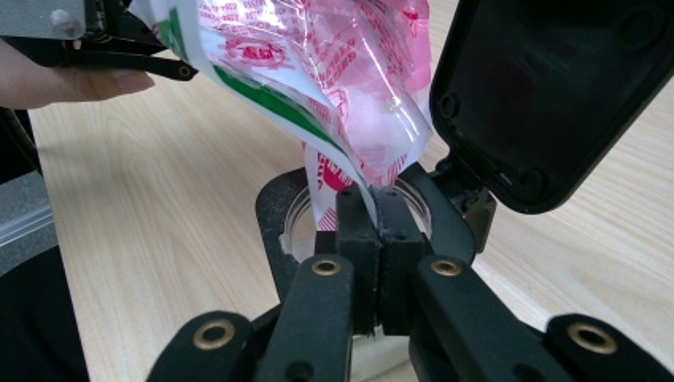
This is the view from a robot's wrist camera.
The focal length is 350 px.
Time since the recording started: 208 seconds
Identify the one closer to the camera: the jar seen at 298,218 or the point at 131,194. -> The jar seen at 298,218
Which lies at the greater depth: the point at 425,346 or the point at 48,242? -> The point at 48,242
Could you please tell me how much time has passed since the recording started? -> It has been 208 seconds since the recording started.
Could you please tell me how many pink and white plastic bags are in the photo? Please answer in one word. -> One
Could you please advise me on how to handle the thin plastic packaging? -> Please grip the thin plastic gently but securely, and move it slowly so that it doesn't tear or spill anything inside.
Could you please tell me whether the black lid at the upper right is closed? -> No, the black lid is standing open.
